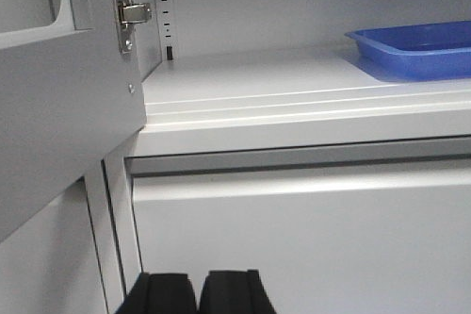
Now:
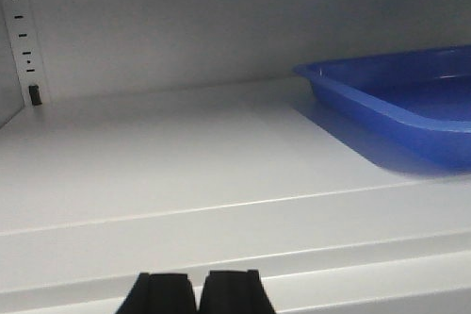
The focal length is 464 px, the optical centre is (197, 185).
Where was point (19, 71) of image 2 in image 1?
[161, 36]
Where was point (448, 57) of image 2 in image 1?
[462, 28]
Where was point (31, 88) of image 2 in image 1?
[168, 48]
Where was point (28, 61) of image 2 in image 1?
[167, 30]
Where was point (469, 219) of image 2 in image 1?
[411, 95]
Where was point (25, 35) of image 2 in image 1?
[167, 12]
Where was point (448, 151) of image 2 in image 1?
[414, 69]
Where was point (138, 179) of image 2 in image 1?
[245, 87]
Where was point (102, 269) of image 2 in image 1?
[233, 110]
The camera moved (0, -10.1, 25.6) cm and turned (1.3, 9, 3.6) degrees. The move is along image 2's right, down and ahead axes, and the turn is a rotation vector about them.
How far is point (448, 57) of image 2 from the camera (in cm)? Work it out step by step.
Match in image 1: (462, 28)
Lens distortion: small
Corrected for the turn = (462, 28) rotated by (-1.3, -9, -3.6) degrees = (362, 37)
Parallax in x = 362 − 448 = -86 px
Pixels from centre = 362 − 197 = 165 px
Depth = (focal length × move right − pixels from centre × move ahead) / parallax = (464 × 0 − 165 × 25.6) / (-86) = (0 − 4224) / (-86) = -4224 / (-86) = 49.1 cm
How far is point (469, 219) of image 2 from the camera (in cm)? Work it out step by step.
Match in image 1: (411, 95)
Lens distortion: small
Corrected for the turn = (411, 95) rotated by (-1.3, -9, -3.6) degrees = (322, 100)
Parallax in x = 322 − 469 = -147 px
Pixels from centre = 322 − 197 = 125 px
Depth = (focal length × move right − pixels from centre × move ahead) / parallax = (464 × 0 − 125 × 25.6) / (-147) = (0 − 3200) / (-147) = -3200 / (-147) = 21.8 cm
